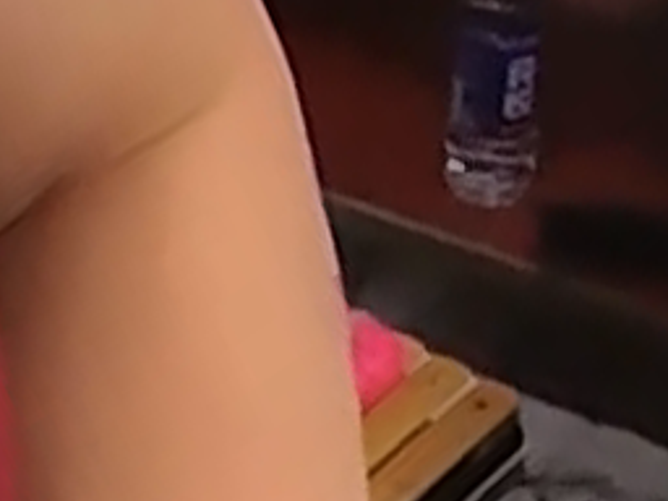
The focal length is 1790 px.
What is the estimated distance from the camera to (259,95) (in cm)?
35.4

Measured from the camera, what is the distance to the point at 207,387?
325 millimetres

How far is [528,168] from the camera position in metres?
1.237

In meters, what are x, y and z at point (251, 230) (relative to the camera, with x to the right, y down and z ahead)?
(-0.016, -0.004, 0.342)

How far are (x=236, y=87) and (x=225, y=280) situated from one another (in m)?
0.040

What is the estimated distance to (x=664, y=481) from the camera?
1.271 meters

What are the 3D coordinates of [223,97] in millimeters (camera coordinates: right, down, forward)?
(-21, -29, 345)

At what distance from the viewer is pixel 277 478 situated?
0.323 metres

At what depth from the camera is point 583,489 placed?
1.317 m

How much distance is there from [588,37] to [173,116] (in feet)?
3.317

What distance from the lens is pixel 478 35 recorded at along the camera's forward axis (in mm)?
1179

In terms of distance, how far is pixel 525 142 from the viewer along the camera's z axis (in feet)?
4.000

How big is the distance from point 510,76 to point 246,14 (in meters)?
0.833

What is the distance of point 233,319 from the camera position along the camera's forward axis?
332 millimetres

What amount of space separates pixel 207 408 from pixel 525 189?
943 millimetres

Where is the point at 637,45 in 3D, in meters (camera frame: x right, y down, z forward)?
(0.228, -0.154, 1.337)
